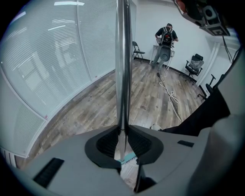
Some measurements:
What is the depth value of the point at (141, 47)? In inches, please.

Approx. 70.3 inches

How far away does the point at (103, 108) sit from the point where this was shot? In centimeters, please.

Approx. 66.3 centimeters

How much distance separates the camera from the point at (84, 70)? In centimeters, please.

Approx. 81.4 centimeters

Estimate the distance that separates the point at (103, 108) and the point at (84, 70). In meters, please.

Approx. 0.720 meters

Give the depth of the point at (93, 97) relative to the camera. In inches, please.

Approx. 30.6 inches

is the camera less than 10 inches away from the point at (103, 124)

Nope

